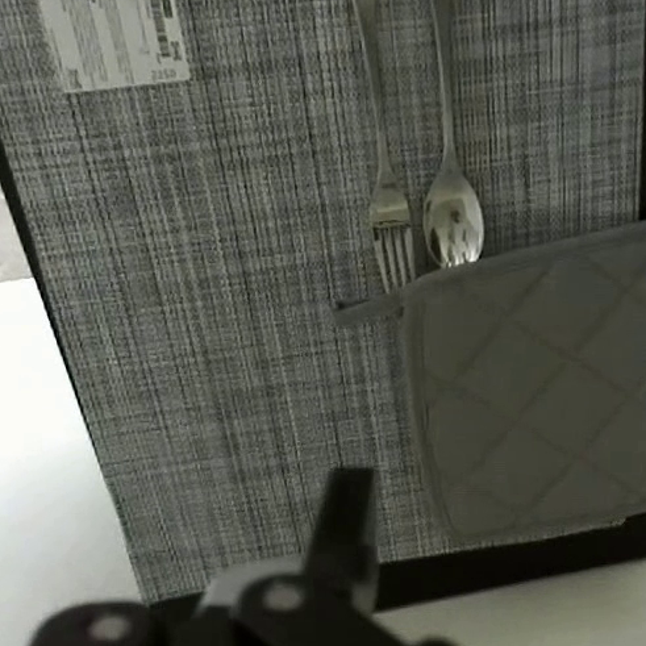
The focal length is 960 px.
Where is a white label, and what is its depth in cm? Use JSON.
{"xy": [111, 25], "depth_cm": 45.9}
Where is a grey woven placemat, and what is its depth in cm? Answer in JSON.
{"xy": [194, 183], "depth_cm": 50.3}
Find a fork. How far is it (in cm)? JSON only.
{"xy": [392, 216], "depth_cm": 52.5}
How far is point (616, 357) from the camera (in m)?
0.587
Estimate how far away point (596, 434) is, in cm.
61.5
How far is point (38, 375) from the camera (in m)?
1.027
